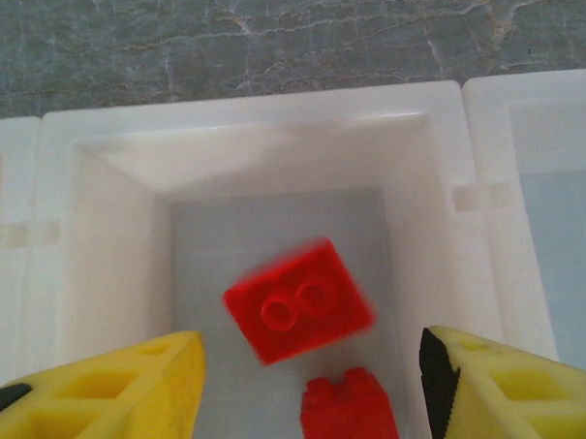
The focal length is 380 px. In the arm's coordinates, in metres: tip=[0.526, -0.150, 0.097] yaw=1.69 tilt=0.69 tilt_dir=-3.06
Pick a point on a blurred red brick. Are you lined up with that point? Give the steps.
Blurred red brick: pixel (299, 301)
Going straight down, the gripper lands at: (308, 336)
Offset right in the image: about -0.003 m
Offset up in the image: about 0.011 m
Image right, in the arm's axes = (cos(yaw), sin(yaw)) = (cos(1.69), sin(1.69)) = (-0.119, 0.993)
Image up, in the arm's axes = (-sin(yaw), cos(yaw)) = (-0.993, -0.119)
Move = offset right * image right + offset up * image up = -0.003 * (-0.119, 0.993) + 0.011 * (-0.993, -0.119) = (-0.011, -0.004) m
New position = tip + move = (0.526, -0.150) + (-0.011, -0.004) = (0.515, -0.154) m
Distance to move = sqrt((-0.011)^2 + (-0.004)^2) = 0.012 m
Lined up (within 0.02 m)? 0.012 < 0.02, so yes
